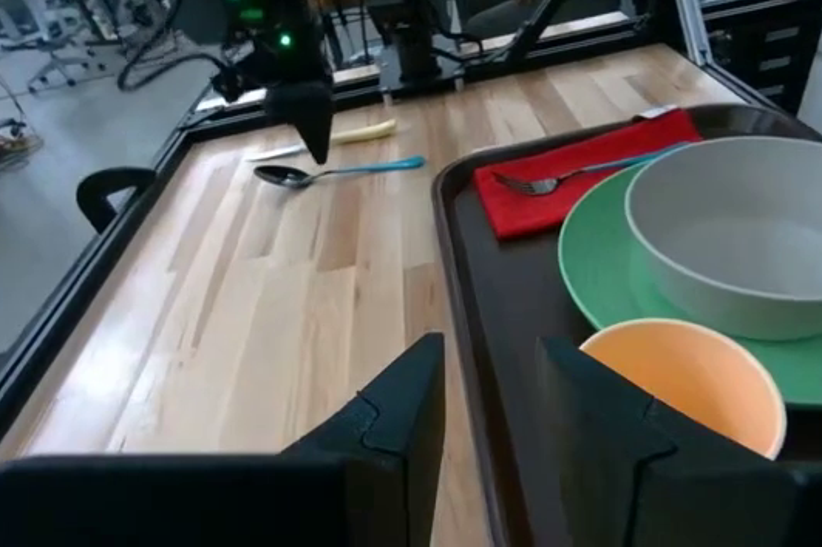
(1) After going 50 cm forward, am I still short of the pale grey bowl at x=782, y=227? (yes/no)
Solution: no
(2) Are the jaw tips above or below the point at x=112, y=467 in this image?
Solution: above
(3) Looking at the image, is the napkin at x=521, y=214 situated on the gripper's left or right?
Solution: right
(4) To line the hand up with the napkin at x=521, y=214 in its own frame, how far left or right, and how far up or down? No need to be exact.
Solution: right by 5 cm and down by 5 cm
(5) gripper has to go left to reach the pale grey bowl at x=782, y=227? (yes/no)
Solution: no
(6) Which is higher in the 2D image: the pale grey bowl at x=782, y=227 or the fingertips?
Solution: the pale grey bowl at x=782, y=227
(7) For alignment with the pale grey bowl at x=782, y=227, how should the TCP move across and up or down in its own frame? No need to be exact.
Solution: right by 24 cm and down by 4 cm
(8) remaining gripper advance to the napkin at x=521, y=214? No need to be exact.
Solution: about 36 cm
